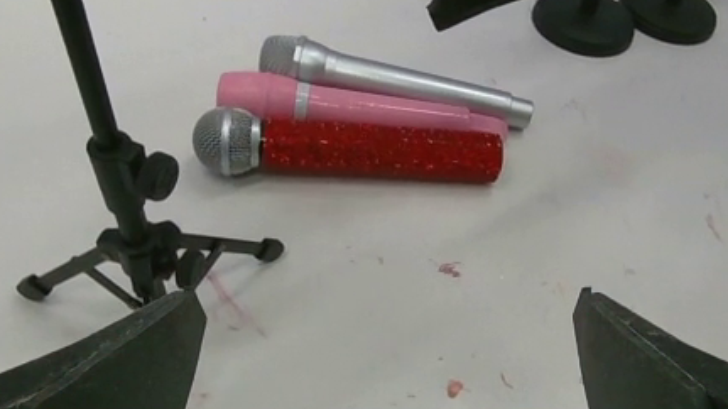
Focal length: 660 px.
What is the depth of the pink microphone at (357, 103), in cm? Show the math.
True size: about 21.5 cm
Edges: (218, 91), (486, 115)
Apparent size = sqrt((486 - 218)^2 + (115 - 91)^2) = 269 px
Depth = focal length * true size / apparent size = 660 * 21.5 / 269 = 52.8 cm
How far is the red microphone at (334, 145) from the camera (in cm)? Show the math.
True size: about 23.0 cm
Edges: (193, 140), (502, 151)
Apparent size = sqrt((502 - 193)^2 + (151 - 140)^2) = 309 px
Depth = focal length * true size / apparent size = 660 * 23.0 / 309 = 49.1 cm
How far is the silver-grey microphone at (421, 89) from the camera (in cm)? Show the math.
True size: about 23.2 cm
Edges: (262, 48), (530, 117)
Apparent size = sqrt((530 - 262)^2 + (117 - 48)^2) = 277 px
Depth = focal length * true size / apparent size = 660 * 23.2 / 277 = 55.3 cm
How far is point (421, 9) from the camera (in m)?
0.686
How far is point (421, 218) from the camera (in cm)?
50.4
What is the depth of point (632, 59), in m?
0.682
